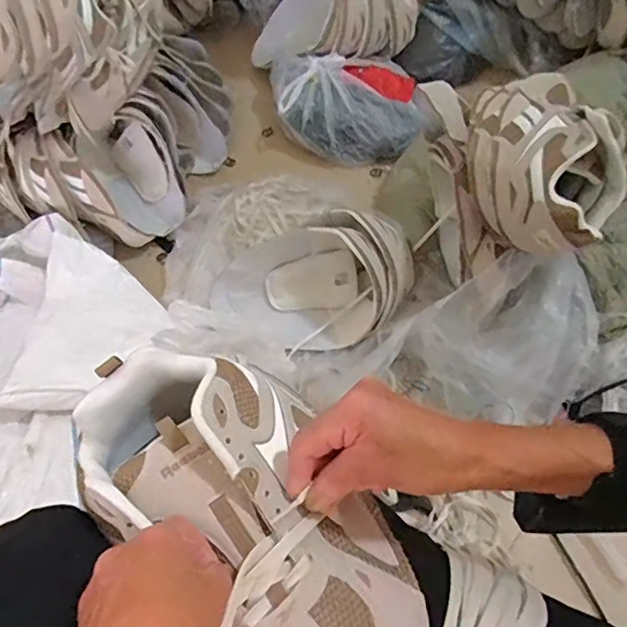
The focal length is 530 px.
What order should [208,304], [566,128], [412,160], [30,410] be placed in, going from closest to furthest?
[566,128] → [30,410] → [208,304] → [412,160]

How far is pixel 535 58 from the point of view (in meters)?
1.00

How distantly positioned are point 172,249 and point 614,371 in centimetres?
65.4

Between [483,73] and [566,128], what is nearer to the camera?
[566,128]

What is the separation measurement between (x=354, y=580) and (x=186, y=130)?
835 millimetres

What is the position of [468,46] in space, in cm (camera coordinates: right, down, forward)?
(29.0, -49.9, 100.1)

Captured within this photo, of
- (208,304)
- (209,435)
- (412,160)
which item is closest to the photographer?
(209,435)

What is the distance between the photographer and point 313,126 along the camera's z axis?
92.8cm

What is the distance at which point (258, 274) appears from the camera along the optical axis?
0.78 m

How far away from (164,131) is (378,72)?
1.269ft

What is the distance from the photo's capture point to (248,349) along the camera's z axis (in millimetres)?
716

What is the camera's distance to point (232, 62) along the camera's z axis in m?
1.11

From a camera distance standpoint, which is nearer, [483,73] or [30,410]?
[30,410]

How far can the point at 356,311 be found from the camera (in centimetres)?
79.0

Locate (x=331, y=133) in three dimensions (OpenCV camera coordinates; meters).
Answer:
(0.032, -0.313, 0.930)

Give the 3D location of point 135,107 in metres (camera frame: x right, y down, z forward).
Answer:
(-0.285, -0.329, 0.854)

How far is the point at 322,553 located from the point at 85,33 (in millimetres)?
670

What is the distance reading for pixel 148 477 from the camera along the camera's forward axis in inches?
12.61

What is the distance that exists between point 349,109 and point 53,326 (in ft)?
1.94

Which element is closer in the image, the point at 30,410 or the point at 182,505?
the point at 182,505

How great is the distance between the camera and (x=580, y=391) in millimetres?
684

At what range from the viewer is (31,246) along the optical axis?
81.3 cm

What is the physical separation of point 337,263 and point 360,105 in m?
0.33
